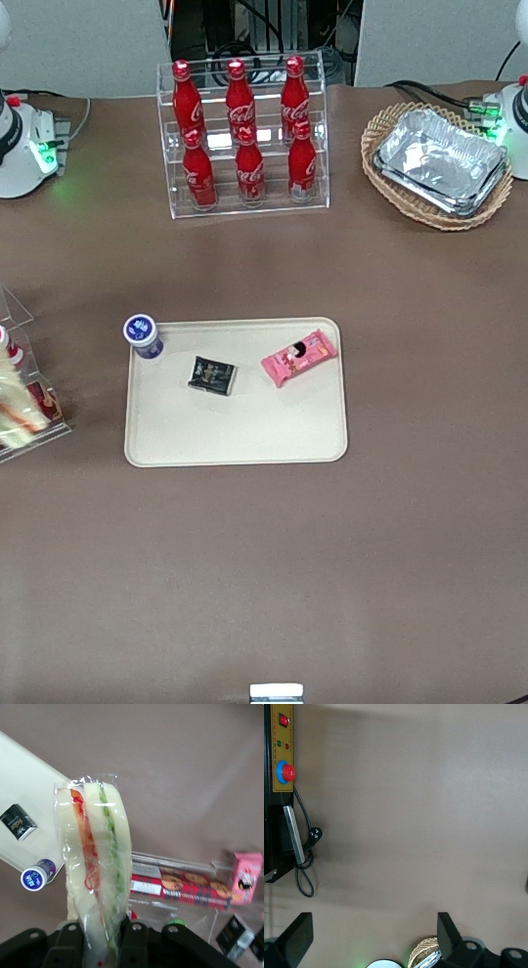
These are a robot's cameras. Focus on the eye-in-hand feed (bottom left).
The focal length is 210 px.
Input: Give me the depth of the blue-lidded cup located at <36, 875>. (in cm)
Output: 45.1 cm
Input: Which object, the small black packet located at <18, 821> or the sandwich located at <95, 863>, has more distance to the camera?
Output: The small black packet
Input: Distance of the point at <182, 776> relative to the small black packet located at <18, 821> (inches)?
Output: 15.8 in
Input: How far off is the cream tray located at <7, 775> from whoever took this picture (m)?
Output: 0.492 m
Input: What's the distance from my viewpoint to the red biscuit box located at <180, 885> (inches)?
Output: 16.9 in
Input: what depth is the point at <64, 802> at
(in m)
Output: 0.141 m
